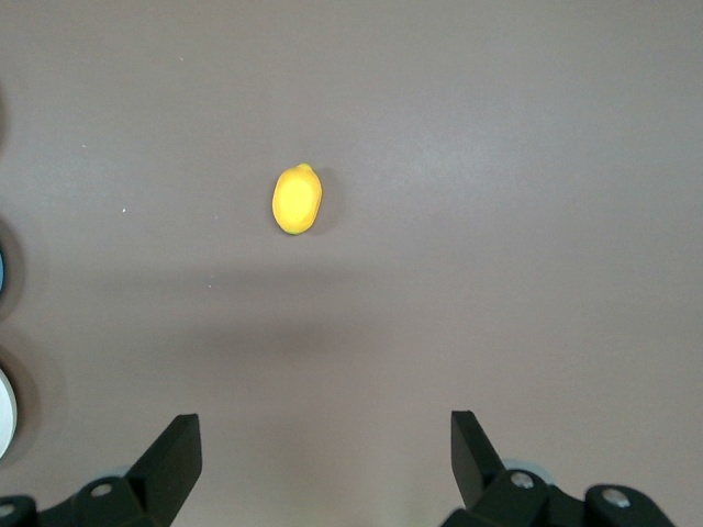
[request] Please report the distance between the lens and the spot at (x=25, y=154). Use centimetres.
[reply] 59.3 cm
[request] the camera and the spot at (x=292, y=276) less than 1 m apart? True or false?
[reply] true
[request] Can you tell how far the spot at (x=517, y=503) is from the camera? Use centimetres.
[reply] 9.6 cm
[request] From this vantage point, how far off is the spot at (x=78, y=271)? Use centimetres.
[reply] 61.3 cm
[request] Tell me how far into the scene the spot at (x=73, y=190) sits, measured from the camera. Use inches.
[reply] 23.5 in
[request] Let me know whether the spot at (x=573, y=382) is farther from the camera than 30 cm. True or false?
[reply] true
